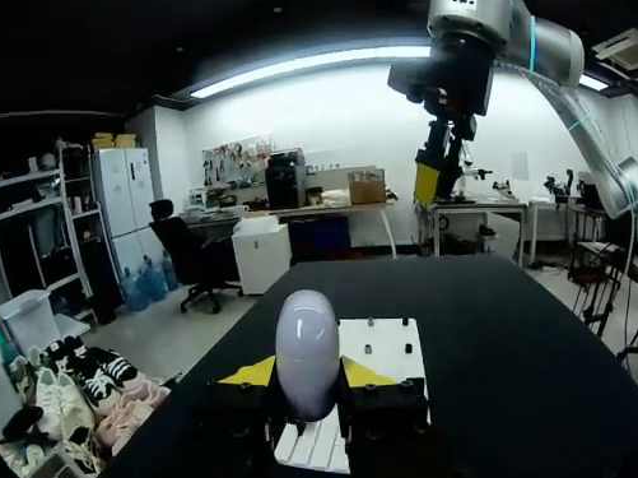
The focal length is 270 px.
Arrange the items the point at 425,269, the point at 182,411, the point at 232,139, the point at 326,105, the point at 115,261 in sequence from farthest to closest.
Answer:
the point at 232,139 > the point at 326,105 > the point at 115,261 > the point at 425,269 > the point at 182,411

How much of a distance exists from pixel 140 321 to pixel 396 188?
3112 millimetres

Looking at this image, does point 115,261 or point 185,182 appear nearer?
point 115,261

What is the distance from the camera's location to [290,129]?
10.392ft

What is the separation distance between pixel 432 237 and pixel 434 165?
2.543 metres

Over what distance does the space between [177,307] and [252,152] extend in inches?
83.88

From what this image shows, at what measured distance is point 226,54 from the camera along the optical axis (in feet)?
8.855

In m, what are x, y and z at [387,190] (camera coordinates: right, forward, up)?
(0.762, 2.894, 0.543)

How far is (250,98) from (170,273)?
8.188 feet

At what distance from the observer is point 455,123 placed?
0.251 m

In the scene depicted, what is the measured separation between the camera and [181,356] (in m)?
1.593

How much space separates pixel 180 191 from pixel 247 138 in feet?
4.030

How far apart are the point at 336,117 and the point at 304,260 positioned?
173.6 centimetres

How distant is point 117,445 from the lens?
1.059 feet

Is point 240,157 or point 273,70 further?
point 240,157

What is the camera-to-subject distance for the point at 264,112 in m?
3.208

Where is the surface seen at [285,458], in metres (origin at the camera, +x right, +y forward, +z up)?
(-0.032, 0.201, -0.217)

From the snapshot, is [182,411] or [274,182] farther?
[274,182]

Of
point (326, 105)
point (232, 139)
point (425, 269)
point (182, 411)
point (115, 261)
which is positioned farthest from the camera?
point (232, 139)

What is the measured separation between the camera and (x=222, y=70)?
109.84 inches

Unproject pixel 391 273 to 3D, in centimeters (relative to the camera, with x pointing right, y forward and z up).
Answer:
(19.3, 69.2, -9.0)

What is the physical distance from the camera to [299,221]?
2.986 metres

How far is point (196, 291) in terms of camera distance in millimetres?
2516
